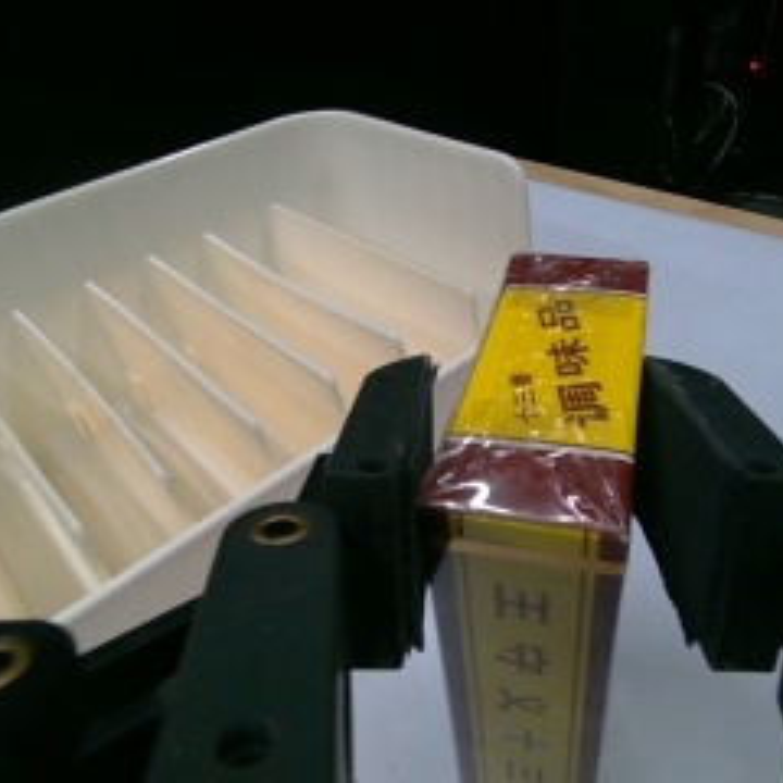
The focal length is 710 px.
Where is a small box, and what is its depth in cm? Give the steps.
Position in the image: (536, 491)
Edge pixels: (433, 512), (629, 527)
Size in the image = √((629 - 433)² + (527 - 512)²) = 197 px
True size ≈ 2.1 cm
Distance from the camera = focal length · true size / size in the image = 710 · 2.1 / 197 = 7.6 cm
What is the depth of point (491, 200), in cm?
24.8
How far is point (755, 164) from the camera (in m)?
1.767
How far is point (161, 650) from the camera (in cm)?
6.8
